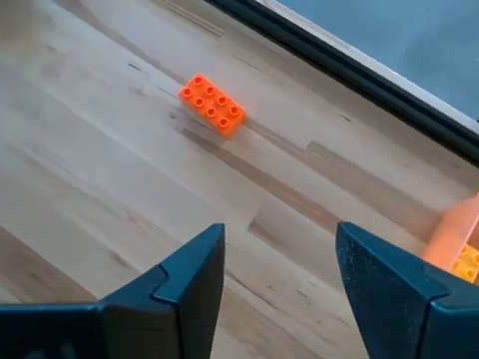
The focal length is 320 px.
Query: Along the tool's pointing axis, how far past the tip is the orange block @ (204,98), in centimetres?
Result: 23.3 centimetres
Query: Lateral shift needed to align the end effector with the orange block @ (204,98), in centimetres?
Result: 6.0 centimetres left
